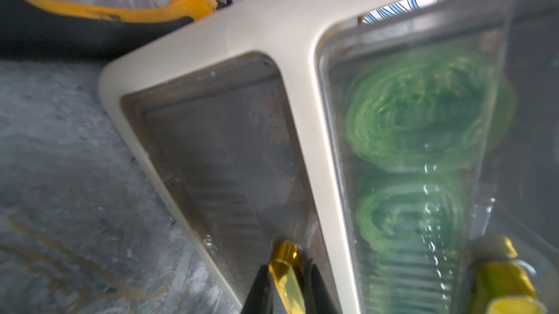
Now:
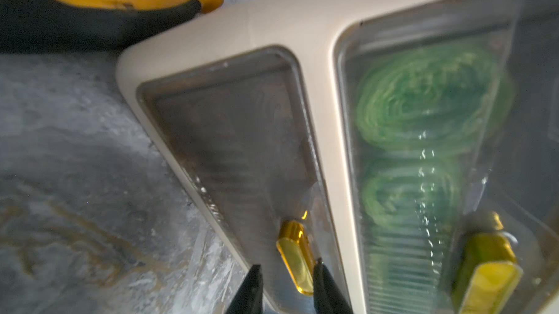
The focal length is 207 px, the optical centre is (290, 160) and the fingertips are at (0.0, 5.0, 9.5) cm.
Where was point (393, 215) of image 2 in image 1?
[391, 239]
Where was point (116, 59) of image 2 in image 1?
[101, 70]
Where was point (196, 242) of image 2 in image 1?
[178, 266]
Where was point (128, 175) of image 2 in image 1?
[105, 189]
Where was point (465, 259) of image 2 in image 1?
[476, 293]
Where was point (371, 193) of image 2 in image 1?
[366, 215]
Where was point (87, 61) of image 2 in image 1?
[70, 71]
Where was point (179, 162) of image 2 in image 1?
[163, 177]
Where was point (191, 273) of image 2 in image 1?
[172, 302]
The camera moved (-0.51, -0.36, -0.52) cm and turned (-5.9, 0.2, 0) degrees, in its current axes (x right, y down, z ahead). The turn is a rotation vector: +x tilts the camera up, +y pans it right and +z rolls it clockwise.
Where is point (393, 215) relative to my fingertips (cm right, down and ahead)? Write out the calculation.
In image 1: (391, 239)
Lens distortion: small
With the camera's turn undone = (391, 239) rotated by (5.9, -0.2, 0) degrees = (387, 215)
Shift in x = 387 − 393 = -6 px, too small to triangulate
Depth ≈ 8.1 cm
Right of the camera = (x − centre x) × depth ÷ focal length = (393 − 290) × 8.1 ÷ 207 = 4.0 cm
Down from the camera = (y − centre y) × depth ÷ focal length = (215 − 160) × 8.1 ÷ 207 = 2.2 cm
Offset = (right, down, depth) − fingertips = (4.0, 2.2, 8.1) − (0.0, 5.0, 9.5) = (4.0, -2.8, -1.4) cm
Would closing now pinch that exact spot? no
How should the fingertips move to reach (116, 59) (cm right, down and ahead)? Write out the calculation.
In image 1: (101, 70)
Lens distortion: small
With the camera's turn undone = (101, 70) rotated by (5.9, -0.2, 0) degrees = (90, 43)
Shift in x = 90 − 116 = -26 px
Pixels from centre = 90 − 290 = -200 px
Depth = (focal length × move right − pixels from centre × move ahead) ÷ shift = (207 × (-0.51) − (-200) × (-0.52)) ÷ (-26) = (-105.57 − 104) ÷ (-26) = -209.57 ÷ (-26) = 8.1 cm
Right of the camera ≈ -6.8 cm
Down from the camera ≈ -3.7 cm
Offset = (right, down, depth) − fingertips = (-6.8, -3.7, 8.1) − (0.0, 5.0, 9.5) = (-6.8, -8.7, -1.4) cm
Would closing now pinch that exact spot? no
